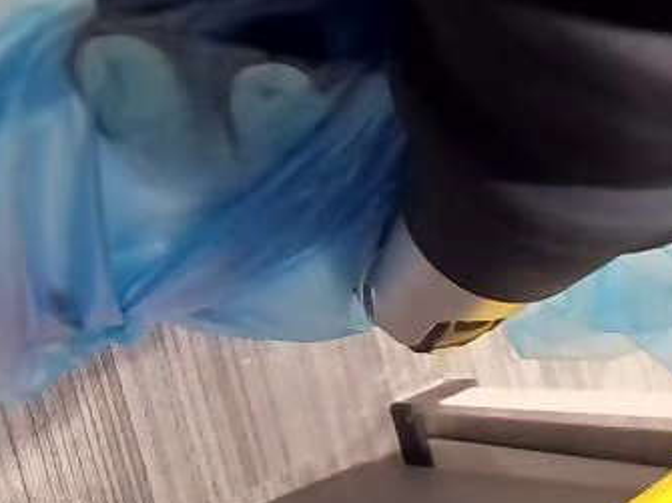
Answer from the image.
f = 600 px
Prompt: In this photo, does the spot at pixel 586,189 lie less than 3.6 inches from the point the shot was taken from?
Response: yes

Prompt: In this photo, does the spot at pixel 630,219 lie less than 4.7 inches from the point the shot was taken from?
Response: yes

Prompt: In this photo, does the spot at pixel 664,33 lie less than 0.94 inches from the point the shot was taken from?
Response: no

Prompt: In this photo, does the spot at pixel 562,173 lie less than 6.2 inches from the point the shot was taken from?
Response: yes

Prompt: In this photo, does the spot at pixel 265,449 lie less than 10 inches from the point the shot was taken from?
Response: no

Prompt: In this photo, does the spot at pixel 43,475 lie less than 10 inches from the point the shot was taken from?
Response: no

